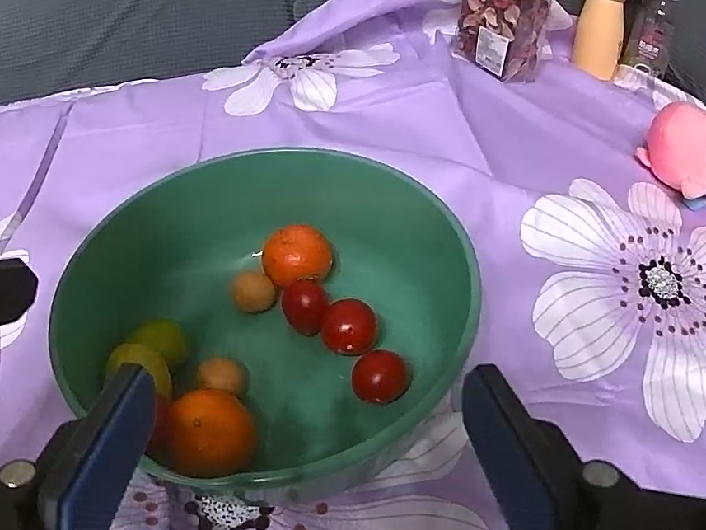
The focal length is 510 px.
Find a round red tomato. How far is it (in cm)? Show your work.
Location: (378, 380)
Endpoints: (352, 373), (408, 380)
Size in pixels = sqrt((408 - 352)**2 + (380 - 373)**2) = 56 px
True size ~ 2.9 cm
Distance from the camera = focal length * true size / size in pixels = 510 * 2.9 / 56 = 26.4 cm
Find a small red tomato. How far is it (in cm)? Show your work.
Location: (351, 325)
Endpoints: (321, 326), (377, 326)
Size in pixels = 377 - 321 = 56 px
True size ~ 3.0 cm
Distance from the camera = focal length * true size / size in pixels = 510 * 3.0 / 56 = 27.3 cm
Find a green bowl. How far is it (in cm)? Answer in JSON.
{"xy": [168, 254], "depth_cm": 30.3}
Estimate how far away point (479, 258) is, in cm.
33.1
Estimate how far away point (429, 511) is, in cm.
20.4
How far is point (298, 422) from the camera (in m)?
0.249
